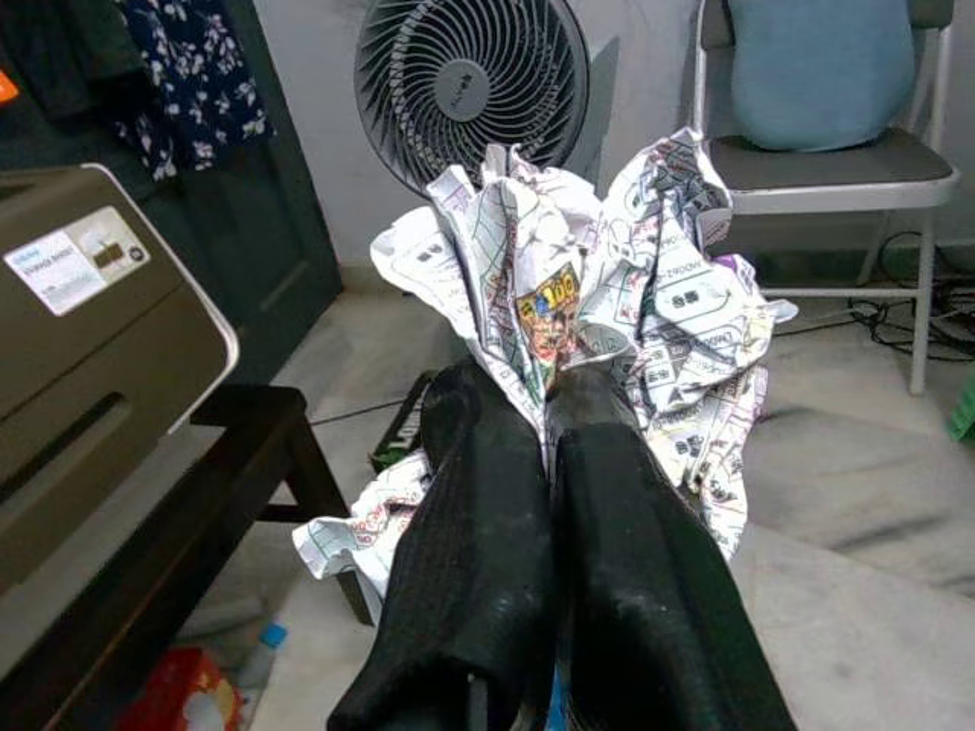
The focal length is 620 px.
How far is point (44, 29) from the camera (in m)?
0.883
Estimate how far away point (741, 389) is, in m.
0.111
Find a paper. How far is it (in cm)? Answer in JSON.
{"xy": [553, 277], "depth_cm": 9.4}
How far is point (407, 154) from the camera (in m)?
0.684
